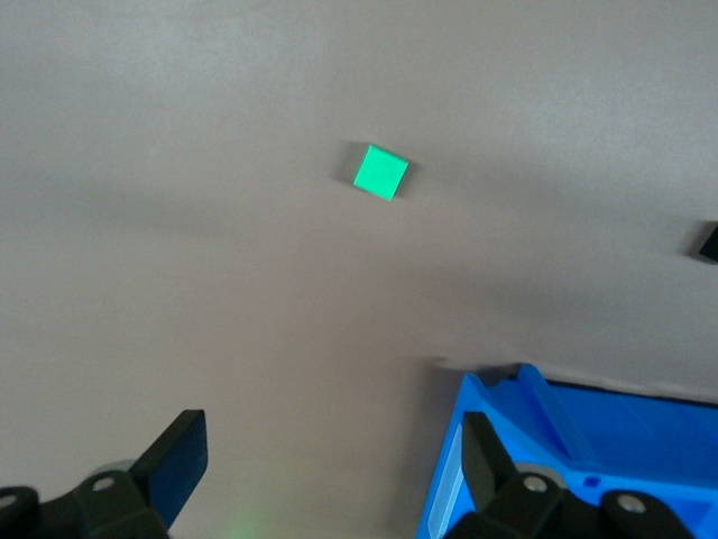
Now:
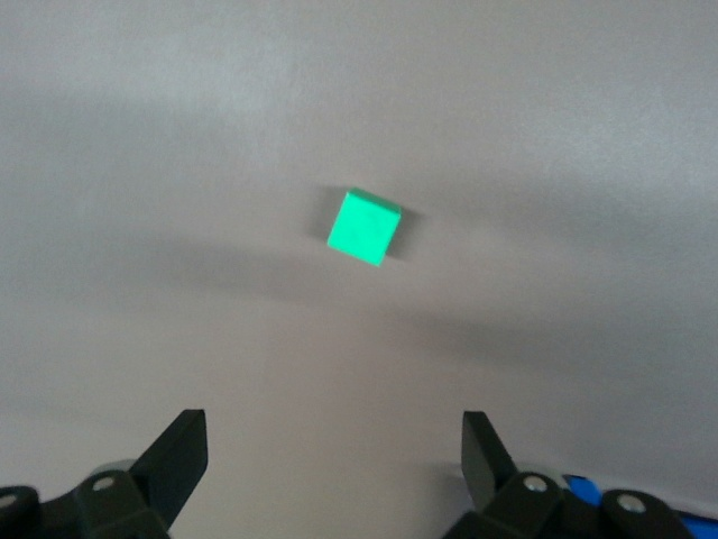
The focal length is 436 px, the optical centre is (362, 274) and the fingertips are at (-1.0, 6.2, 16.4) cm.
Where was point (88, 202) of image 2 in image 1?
[155, 149]
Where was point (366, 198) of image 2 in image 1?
[383, 150]
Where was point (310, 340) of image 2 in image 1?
[332, 259]
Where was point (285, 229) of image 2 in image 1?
[317, 172]
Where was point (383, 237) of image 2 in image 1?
[394, 179]
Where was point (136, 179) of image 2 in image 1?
[197, 130]
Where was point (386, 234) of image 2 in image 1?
[396, 177]
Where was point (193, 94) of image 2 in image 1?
[248, 66]
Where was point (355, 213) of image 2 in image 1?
[375, 161]
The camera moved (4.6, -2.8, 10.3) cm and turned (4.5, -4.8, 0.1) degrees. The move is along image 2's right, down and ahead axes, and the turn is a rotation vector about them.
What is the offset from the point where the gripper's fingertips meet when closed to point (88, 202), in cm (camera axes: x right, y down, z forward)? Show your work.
Same point in image 1: (155, 149)
Lens distortion: small
With the camera's turn undone = (155, 149) rotated by (-4.5, 4.8, -0.1) degrees = (201, 189)
Parallax in x = 201 - 88 = 113 px
Pixels from centre = 201 - 362 = -161 px
Depth = (focal length * move right - pixels from centre * move ahead) / parallax = (436 * 4.6 - (-161) * 10.3) / 113 = (2005.6 - (-1658.3)) / 113 = 3663.9 / 113 = 32.4 cm
Right of the camera: about -20.6 cm
Down from the camera: about -5.4 cm
From the fingertips = (right, down, depth) - fingertips = (-20.6, -5.4, 32.4) - (-1.0, 6.2, 16.4) = (-19.6, -11.6, 16.0) cm
Between the fingers? no
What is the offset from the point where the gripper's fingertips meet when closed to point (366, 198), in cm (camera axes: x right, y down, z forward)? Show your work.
Same point in image 1: (383, 150)
Lens distortion: small
With the camera's turn undone = (383, 150) rotated by (-4.5, 4.8, -0.1) degrees = (419, 185)
Parallax in x = 419 - 366 = 53 px
Pixels from centre = 419 - 362 = 57 px
Depth = (focal length * move right - pixels from centre * move ahead) / parallax = (436 * 4.6 - 57 * 10.3) / 53 = (2005.6 - 587.1) / 53 = 1418.5 / 53 = 26.8 cm
Right of the camera = (x - centre x) * depth / focal length = (366 - 362) * 26.8 / 436 = 0.2 cm
Down from the camera = (y - centre y) * depth / focal length = (198 - 274) * 26.8 / 436 = -4.7 cm
From the fingertips = (right, down, depth) - fingertips = (0.2, -4.7, 26.8) - (-1.0, 6.2, 16.4) = (1.2, -10.9, 10.4) cm
Between the fingers? no
